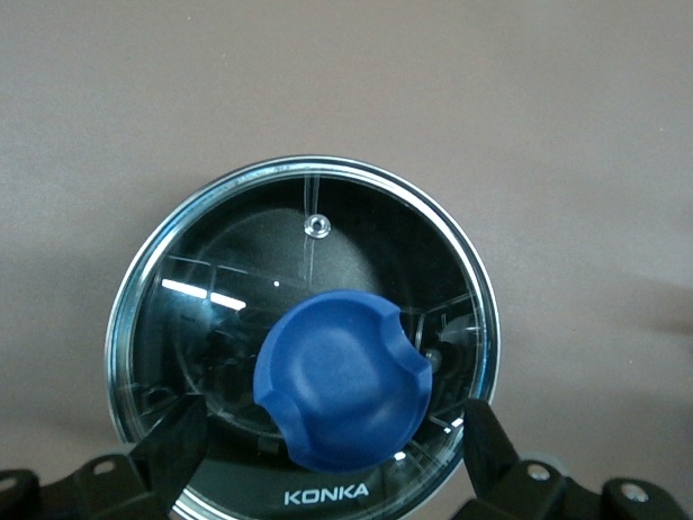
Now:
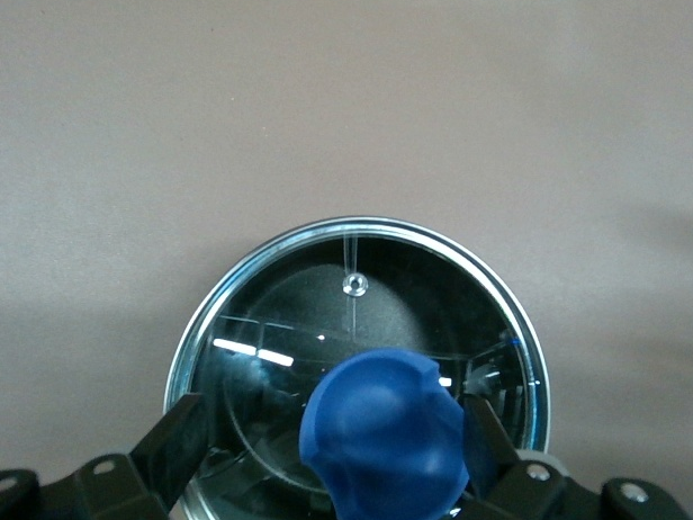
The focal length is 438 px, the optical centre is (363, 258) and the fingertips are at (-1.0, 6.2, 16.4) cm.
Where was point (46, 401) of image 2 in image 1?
out of view
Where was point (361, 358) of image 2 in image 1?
[320, 299]
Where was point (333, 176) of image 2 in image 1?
[297, 113]
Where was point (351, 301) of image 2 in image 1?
[309, 247]
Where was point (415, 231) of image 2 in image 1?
[382, 176]
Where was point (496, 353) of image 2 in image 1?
[449, 309]
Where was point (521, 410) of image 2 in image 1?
[471, 359]
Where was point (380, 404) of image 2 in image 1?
[338, 347]
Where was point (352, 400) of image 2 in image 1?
[309, 342]
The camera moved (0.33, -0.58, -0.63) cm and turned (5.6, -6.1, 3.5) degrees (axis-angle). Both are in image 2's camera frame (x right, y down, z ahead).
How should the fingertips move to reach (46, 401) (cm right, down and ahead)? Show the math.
Match in image 1: out of view, so can't triangulate
Depth ≈ 24.9 cm
Right of the camera ≈ -18.3 cm
Down from the camera ≈ 8.2 cm
Offset = (right, down, depth) - fingertips = (-18.3, 8.2, 24.9) - (-1.0, 6.2, 16.4) = (-17.3, 2.0, 8.5) cm
Between the fingers? no
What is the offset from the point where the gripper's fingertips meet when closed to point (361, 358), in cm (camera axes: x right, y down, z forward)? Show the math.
Match in image 1: (320, 299)
Lens distortion: small
Without the rotation = (320, 299) rotated by (-5.6, 6.1, -3.5) degrees = (370, 344)
Parallax in y = 344 - 358 = -14 px
Pixels from centre = 344 - 258 = 86 px
Depth = (focal length × move down - pixels from centre × move ahead) / parallax = (438 × (-0.58) - 86 × (-0.63)) / (-14) = (-254.04 - (-54.18)) / (-14) = -199.86 / (-14) = 14.3 cm
Right of the camera = (x - centre x) × depth / focal length = (361 - 363) × 14.3 / 438 = -0.1 cm
Down from the camera = (y - centre y) × depth / focal length = (358 - 258) × 14.3 / 438 = 3.3 cm
Offset = (right, down, depth) - fingertips = (-0.1, 3.3, 14.3) - (-1.0, 6.2, 16.4) = (0.9, -2.9, -2.1) cm
Between the fingers? no
